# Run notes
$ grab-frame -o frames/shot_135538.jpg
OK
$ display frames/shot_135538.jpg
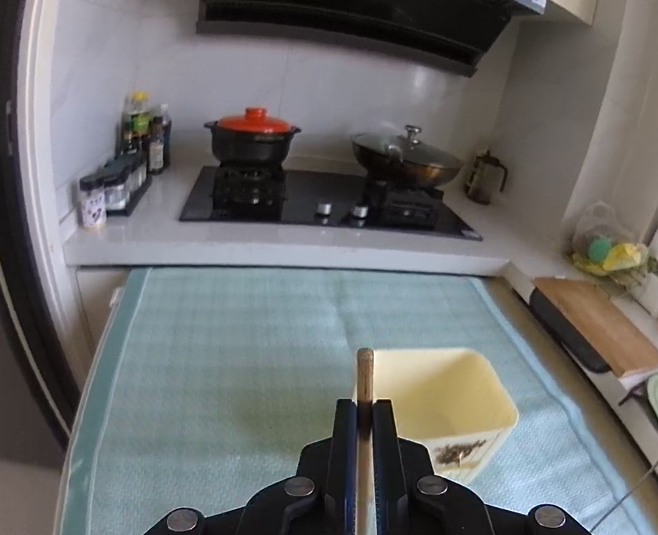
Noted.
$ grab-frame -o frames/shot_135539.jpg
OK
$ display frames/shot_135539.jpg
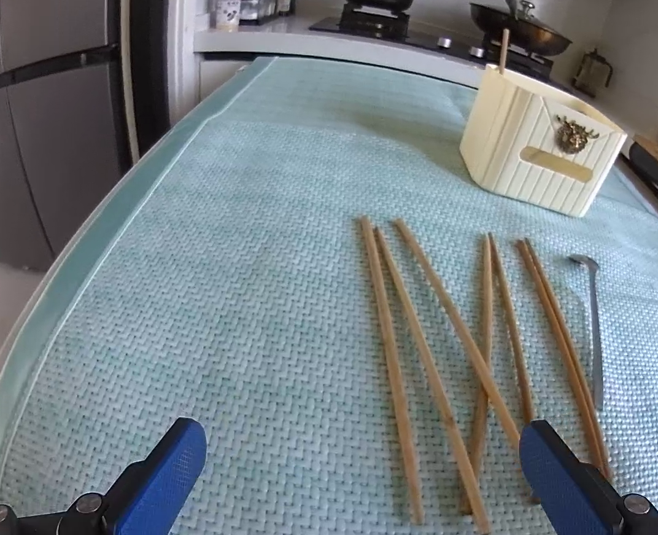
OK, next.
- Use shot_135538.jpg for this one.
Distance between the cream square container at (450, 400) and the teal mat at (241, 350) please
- My estimate is 32 centimetres.
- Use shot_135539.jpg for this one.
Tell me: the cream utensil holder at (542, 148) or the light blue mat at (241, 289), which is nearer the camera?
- That would be the light blue mat.
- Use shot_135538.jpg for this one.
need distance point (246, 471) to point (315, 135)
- Just about 108 centimetres.
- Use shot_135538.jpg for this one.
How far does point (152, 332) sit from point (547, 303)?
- ~78 centimetres
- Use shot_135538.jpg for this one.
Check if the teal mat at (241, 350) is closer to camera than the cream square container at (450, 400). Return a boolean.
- false
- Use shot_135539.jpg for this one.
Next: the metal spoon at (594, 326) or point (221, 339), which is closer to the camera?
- Point (221, 339) is in front.
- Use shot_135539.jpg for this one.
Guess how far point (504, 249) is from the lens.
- Somewhere near 31 centimetres.
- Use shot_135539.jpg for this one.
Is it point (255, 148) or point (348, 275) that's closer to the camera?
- Point (348, 275) is closer to the camera.
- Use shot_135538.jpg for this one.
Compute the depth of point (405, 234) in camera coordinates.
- Around 90 centimetres.
